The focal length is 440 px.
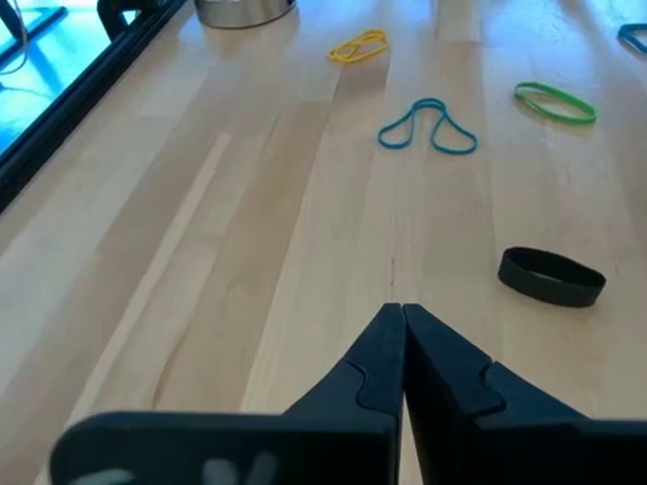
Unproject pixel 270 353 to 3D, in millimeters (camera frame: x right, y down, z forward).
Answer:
(-31, 65, 255)

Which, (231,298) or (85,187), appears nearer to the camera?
(231,298)

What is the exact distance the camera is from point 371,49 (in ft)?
1.538

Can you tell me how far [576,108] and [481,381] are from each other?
0.392 meters

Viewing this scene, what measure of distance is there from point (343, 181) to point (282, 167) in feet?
0.175

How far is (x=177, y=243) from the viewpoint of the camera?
1.044 feet

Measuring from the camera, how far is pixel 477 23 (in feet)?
1.594

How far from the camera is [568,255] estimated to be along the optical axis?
0.904ft

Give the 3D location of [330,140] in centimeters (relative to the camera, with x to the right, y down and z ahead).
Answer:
(0.7, -8.7, 37.5)

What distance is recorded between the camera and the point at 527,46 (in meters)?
0.444

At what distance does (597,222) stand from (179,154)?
0.333 metres

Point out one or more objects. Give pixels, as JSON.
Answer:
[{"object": "black band", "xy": [551, 276]}]

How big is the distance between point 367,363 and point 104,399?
229 mm

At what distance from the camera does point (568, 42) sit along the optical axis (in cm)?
44.2

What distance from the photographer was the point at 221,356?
0.844 ft

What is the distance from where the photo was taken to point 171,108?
43.1 centimetres

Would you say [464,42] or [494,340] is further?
[464,42]

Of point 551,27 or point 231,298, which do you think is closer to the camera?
point 231,298
